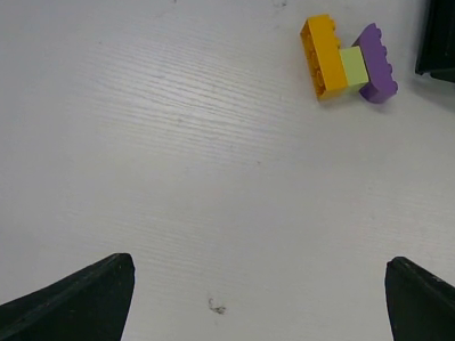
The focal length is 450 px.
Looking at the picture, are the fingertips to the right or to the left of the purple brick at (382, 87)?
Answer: left
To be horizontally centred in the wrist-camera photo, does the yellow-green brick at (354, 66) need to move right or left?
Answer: left
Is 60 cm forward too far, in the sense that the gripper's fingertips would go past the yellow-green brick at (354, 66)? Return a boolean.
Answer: True
